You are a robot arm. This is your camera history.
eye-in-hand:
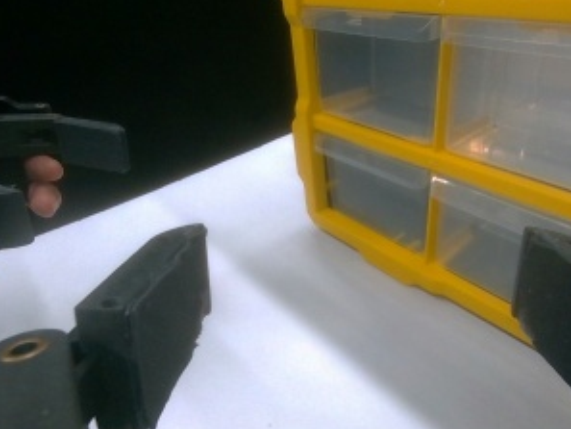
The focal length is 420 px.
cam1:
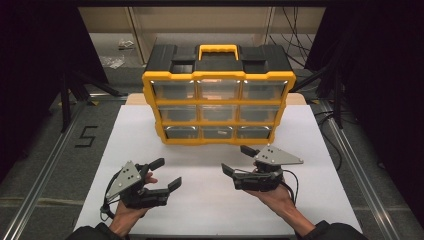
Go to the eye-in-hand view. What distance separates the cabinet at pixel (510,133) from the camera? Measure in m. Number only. 0.228
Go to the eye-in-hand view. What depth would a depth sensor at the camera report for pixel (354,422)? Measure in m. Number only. 0.247
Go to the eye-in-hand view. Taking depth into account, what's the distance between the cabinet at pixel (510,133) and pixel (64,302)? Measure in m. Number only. 0.369
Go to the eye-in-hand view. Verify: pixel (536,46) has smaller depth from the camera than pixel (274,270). Yep.
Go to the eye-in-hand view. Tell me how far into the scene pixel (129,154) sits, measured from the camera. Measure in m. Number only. 0.496
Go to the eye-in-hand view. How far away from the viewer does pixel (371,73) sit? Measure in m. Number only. 0.294
